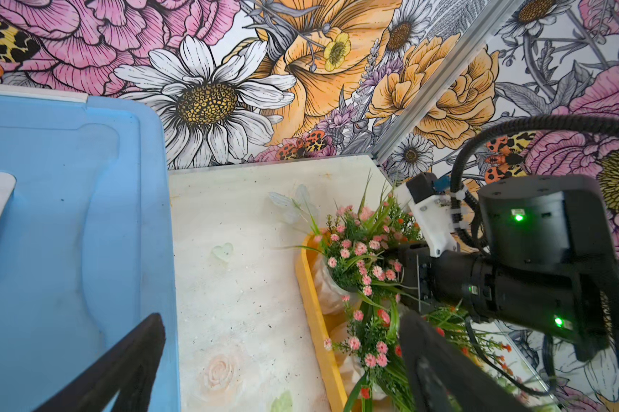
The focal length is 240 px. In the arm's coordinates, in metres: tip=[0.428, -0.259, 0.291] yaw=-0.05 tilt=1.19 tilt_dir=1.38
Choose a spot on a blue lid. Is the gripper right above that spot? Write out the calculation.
Blue lid: pixel (44, 206)
Where the gripper would land: (208, 380)
Offset right in the image ~ -0.164 m
Offset up in the image ~ 0.091 m
Image right, in the arm's axes = (cos(yaw), sin(yaw)) = (cos(-0.05), sin(-0.05)) = (0.999, -0.050)
Image up, in the arm's axes = (-sin(yaw), cos(yaw)) = (0.050, 0.999)
Move = offset right * image right + offset up * image up = -0.164 * (0.999, -0.050) + 0.091 * (0.050, 0.999) = (-0.159, 0.099) m
New position = tip + move = (0.428, -0.259) + (-0.159, 0.099) = (0.269, -0.160) m
Distance to move = sqrt((-0.159)**2 + 0.099**2) = 0.187 m
Lined up (within 0.02 m)? 0.187 >= 0.02, so no
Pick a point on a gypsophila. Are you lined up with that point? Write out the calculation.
Gypsophila: pixel (354, 258)
Where the gripper would land: (208, 380)
Offset right in the image ~ 0.147 m
Offset up in the image ~ 0.113 m
Image right, in the arm's axes = (cos(yaw), sin(yaw)) = (cos(-0.05), sin(-0.05)) = (0.999, -0.050)
Image up, in the arm's axes = (-sin(yaw), cos(yaw)) = (0.050, 0.999)
Move = offset right * image right + offset up * image up = 0.147 * (0.999, -0.050) + 0.113 * (0.050, 0.999) = (0.153, 0.106) m
New position = tip + move = (0.428, -0.259) + (0.153, 0.106) = (0.581, -0.153) m
Distance to move = sqrt(0.153**2 + 0.106**2) = 0.186 m
Lined up (within 0.02 m)? 0.186 >= 0.02, so no
